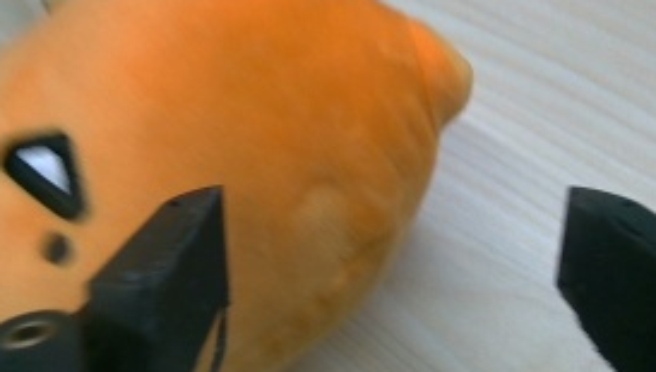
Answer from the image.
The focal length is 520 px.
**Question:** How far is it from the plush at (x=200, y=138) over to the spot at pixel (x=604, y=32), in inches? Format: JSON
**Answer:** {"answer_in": 8.1}

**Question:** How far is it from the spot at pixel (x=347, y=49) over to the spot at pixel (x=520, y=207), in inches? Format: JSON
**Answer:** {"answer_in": 4.3}

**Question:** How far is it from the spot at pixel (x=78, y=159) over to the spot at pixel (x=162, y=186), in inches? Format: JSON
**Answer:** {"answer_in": 0.9}

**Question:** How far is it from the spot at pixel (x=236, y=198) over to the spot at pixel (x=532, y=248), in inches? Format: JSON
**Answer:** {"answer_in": 5.0}

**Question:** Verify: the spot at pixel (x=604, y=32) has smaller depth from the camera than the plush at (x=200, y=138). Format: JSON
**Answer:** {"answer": false}

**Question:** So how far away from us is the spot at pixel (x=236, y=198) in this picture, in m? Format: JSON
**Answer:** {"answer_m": 0.123}

